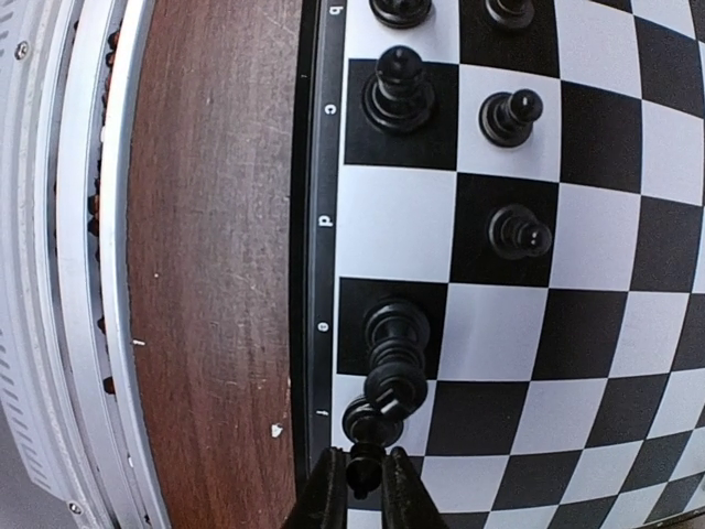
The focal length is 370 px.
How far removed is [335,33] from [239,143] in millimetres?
49

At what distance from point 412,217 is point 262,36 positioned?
82 millimetres

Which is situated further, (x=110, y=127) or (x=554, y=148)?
(x=110, y=127)

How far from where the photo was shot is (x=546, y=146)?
95 millimetres

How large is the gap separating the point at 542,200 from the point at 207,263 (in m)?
0.113

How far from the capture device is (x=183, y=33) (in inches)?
4.44

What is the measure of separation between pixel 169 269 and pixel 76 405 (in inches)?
4.39

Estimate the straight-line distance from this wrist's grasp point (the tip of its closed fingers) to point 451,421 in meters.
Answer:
0.036

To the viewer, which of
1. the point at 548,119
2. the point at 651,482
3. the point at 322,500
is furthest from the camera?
the point at 651,482

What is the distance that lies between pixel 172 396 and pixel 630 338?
0.181 meters

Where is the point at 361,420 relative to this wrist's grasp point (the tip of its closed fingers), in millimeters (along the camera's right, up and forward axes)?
(-1, 9, 9)

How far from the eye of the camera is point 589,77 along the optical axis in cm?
9.0

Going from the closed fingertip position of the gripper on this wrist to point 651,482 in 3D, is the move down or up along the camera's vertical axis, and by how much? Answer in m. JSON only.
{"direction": "down", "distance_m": 0.048}

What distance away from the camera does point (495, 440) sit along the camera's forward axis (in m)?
0.114

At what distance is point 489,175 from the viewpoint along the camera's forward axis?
99 millimetres

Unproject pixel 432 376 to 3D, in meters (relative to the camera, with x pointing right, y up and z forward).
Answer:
(0.023, -0.035, 0.111)

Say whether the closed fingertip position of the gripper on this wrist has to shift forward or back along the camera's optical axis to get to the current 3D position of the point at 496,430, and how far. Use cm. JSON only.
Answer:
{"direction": "forward", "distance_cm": 2.1}

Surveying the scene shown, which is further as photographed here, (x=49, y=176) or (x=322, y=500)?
(x=49, y=176)

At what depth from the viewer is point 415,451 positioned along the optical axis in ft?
0.385

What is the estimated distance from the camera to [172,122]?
120mm

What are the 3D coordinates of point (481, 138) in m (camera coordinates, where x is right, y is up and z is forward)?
(0.034, 0.034, 0.097)

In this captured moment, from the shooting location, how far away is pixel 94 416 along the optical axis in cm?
14.9

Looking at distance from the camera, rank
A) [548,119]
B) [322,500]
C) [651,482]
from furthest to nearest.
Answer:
1. [651,482]
2. [548,119]
3. [322,500]

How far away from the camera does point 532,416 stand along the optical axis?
0.366 feet

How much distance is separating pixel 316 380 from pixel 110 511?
0.200 metres

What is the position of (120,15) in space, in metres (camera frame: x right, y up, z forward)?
(-0.104, 0.107, 0.115)
